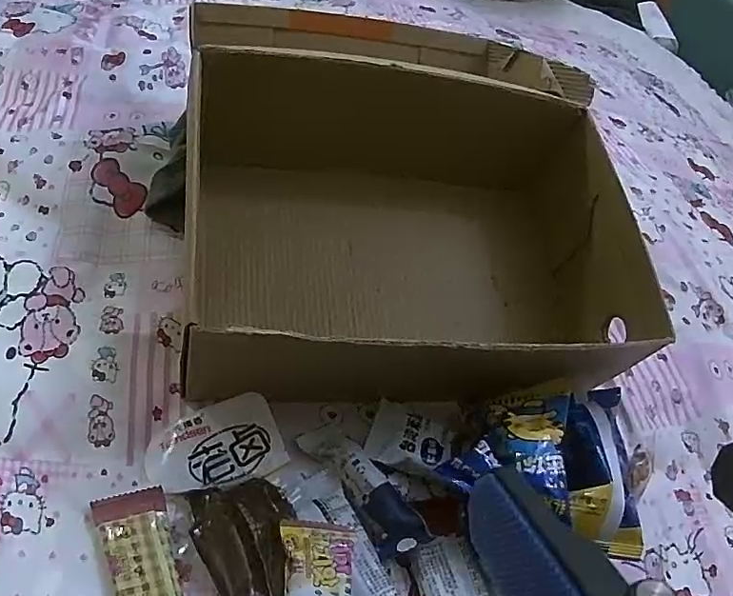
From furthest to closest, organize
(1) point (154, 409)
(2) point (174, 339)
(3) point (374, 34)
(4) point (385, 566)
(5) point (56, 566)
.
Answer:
(3) point (374, 34)
(2) point (174, 339)
(1) point (154, 409)
(4) point (385, 566)
(5) point (56, 566)

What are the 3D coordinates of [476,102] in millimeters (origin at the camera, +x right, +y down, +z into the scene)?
(80, -131, 384)

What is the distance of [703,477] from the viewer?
376 mm

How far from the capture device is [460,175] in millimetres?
449

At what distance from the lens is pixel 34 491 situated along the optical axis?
0.25 m

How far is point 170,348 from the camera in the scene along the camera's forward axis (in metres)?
0.33

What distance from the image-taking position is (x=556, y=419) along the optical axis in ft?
1.00

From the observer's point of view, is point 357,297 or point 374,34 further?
point 374,34

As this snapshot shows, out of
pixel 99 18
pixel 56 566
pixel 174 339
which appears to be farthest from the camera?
pixel 99 18

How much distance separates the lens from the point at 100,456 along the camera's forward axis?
271mm

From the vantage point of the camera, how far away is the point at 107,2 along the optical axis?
650 millimetres

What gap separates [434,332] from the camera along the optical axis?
0.39 meters

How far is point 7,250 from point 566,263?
0.40 metres

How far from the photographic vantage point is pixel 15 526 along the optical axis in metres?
0.23

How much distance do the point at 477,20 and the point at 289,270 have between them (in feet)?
2.39

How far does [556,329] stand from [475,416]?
117 mm

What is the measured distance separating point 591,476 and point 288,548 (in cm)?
16.7

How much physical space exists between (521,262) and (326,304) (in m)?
0.16

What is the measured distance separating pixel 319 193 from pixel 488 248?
5.25 inches

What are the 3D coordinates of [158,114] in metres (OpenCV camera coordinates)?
(-0.187, -0.172, 0.502)

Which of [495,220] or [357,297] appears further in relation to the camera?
[495,220]

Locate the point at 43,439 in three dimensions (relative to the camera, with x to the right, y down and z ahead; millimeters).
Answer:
(-164, 75, 264)

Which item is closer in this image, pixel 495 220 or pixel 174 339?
pixel 174 339
